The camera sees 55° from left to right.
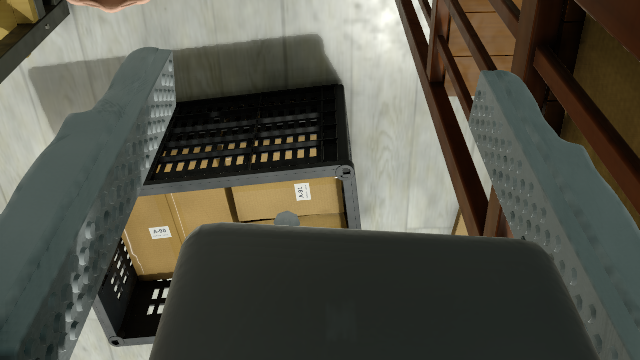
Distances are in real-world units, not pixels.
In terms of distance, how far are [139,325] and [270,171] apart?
47.8 centimetres

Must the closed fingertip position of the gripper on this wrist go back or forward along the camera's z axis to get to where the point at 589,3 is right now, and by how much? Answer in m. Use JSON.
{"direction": "forward", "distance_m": 0.119}

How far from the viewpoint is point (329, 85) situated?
122.3cm

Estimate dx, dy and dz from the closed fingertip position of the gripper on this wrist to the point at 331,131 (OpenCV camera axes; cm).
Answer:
(1.9, -6.1, 92.4)

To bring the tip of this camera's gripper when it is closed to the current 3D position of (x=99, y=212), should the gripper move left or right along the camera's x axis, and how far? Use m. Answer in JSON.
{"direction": "left", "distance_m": 0.040}

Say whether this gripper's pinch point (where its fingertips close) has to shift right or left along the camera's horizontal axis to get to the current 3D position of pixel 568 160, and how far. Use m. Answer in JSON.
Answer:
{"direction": "right", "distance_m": 0.049}

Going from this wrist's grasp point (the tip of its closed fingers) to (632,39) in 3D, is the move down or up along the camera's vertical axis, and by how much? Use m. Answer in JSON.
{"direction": "up", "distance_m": 0.031}

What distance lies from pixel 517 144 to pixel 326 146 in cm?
92.0

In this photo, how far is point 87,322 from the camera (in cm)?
161.2

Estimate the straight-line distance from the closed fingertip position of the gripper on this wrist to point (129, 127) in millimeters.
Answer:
59

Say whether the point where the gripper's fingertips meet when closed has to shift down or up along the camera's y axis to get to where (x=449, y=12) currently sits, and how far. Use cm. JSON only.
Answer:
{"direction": "up", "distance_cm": 16.2}

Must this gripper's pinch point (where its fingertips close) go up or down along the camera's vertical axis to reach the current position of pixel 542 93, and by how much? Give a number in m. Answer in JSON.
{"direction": "up", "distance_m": 0.030}

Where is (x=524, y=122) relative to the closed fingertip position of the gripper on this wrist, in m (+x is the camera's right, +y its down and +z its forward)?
(0.045, 0.012, -0.028)

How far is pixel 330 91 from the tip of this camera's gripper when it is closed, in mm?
1067

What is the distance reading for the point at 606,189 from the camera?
0.118 m

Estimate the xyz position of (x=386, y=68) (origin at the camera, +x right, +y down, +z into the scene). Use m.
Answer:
(0.131, -0.219, 1.208)

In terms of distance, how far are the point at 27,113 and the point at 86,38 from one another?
0.224 m

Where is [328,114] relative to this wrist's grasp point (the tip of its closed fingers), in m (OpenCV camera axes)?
(0.014, -0.096, 0.971)

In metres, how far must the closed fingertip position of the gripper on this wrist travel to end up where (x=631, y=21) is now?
0.152

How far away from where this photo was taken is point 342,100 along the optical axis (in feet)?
3.815
